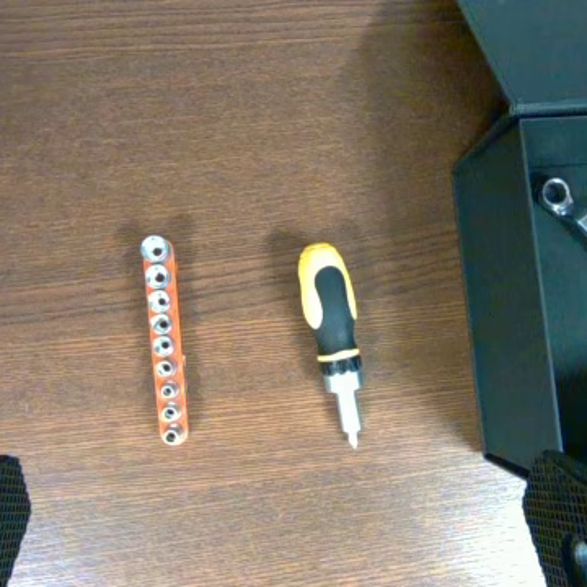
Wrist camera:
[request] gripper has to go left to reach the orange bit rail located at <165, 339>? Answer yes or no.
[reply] Yes
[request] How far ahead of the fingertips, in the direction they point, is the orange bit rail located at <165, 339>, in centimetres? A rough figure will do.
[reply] Still 19 cm.
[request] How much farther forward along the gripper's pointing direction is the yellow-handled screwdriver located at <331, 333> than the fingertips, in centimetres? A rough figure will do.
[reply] Around 19 cm forward.
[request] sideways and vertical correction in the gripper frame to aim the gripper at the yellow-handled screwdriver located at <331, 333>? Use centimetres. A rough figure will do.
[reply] To center the yellow-handled screwdriver located at <331, 333> on the tool axis, the gripper moves 3 cm to the right and 8 cm down.
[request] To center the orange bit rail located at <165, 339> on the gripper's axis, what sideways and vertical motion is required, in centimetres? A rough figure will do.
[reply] The alignment correction needed for the orange bit rail located at <165, 339> in the tool frame is 7 cm to the left and 8 cm down.
